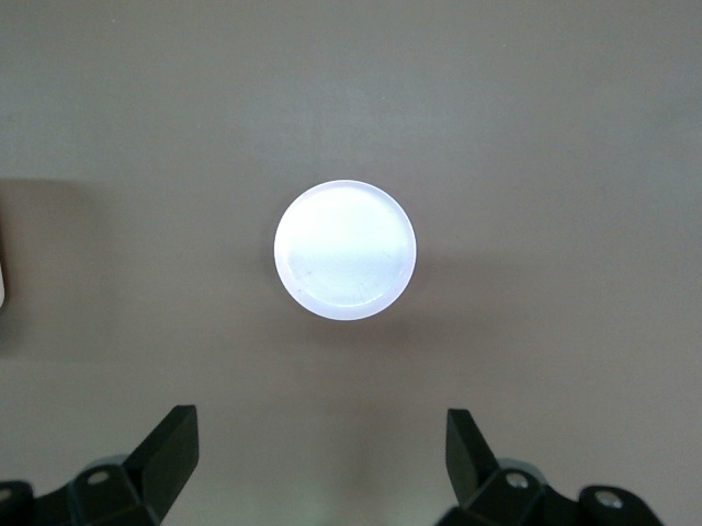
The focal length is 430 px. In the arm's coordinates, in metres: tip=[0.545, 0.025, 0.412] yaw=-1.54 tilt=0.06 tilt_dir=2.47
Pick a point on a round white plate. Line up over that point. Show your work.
Round white plate: pixel (344, 249)
Where the gripper would land: (353, 260)
Error right in the picture ≈ -0.012 m
Error up in the picture ≈ 0.016 m
Picture right, in the arm's axes = (cos(yaw), sin(yaw)) = (cos(-1.54), sin(-1.54)) = (0.031, -1.000)
Picture up, in the arm's axes = (-sin(yaw), cos(yaw)) = (1.000, 0.031)
Move = error right × picture right + error up × picture up = -0.012 × (0.031, -1.000) + 0.016 × (1.000, 0.031) = (0.016, 0.012) m
Target = tip + move = (0.545, 0.025) + (0.016, 0.012) = (0.561, 0.037) m
Length of the move = √(0.016² + 0.012²) = 0.02000 m
Lined up to begin with (within 0.02 m)? 0.02000 ≥ 0.02, so no
